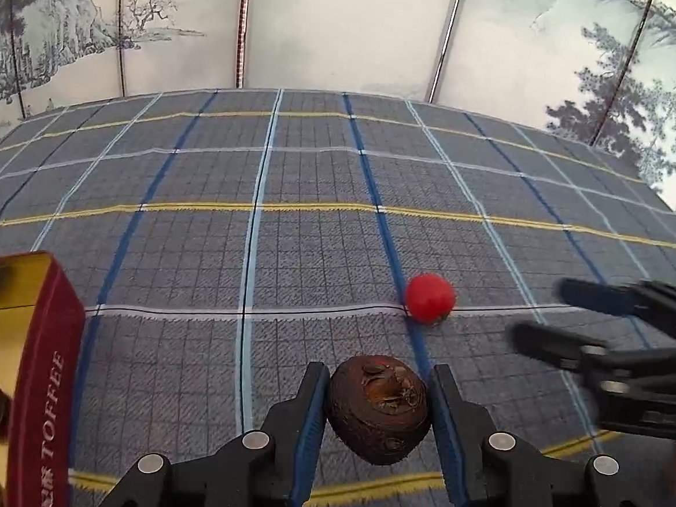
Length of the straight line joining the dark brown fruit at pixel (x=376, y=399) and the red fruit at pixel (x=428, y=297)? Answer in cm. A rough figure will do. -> Straight line: 12cm.
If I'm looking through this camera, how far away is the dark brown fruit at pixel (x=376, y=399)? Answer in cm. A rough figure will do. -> Its depth is about 10cm.
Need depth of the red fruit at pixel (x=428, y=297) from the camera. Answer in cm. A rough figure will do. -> It's 21cm away.
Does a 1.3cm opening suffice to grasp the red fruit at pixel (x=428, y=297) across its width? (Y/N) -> N
